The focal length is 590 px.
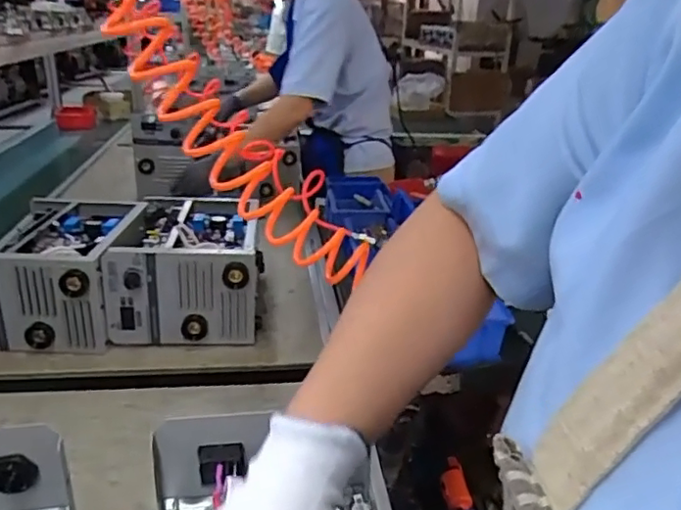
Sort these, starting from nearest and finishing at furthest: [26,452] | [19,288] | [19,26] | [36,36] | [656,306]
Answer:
[656,306], [26,452], [19,288], [19,26], [36,36]

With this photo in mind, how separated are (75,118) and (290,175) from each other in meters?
1.30

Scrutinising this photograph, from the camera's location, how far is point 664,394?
186mm

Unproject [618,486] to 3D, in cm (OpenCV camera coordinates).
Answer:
(8.9, 7.4, 19.0)

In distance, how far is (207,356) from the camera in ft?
2.86

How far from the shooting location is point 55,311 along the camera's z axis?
33.21 inches

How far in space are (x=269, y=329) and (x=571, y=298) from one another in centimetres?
76.6

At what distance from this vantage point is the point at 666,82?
226 millimetres

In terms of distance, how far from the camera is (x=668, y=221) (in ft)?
0.67

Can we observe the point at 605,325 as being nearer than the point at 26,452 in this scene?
Yes

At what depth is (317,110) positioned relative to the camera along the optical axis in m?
1.45

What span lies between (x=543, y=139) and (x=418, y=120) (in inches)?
91.18

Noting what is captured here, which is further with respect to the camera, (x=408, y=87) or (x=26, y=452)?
(x=408, y=87)

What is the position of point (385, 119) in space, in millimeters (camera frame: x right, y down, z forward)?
(127, -382, 1675)

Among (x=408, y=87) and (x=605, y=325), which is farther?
(x=408, y=87)

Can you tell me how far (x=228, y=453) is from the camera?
405 millimetres

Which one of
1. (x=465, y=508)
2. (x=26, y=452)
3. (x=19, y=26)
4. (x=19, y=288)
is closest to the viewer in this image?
(x=26, y=452)

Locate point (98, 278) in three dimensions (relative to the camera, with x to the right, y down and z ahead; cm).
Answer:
(-34.3, 3.3, 82.9)

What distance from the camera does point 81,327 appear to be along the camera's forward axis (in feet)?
2.80

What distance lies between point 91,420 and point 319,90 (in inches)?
37.90

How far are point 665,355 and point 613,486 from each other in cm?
4.5

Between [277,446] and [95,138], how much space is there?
2241mm

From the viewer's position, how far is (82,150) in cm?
207.9
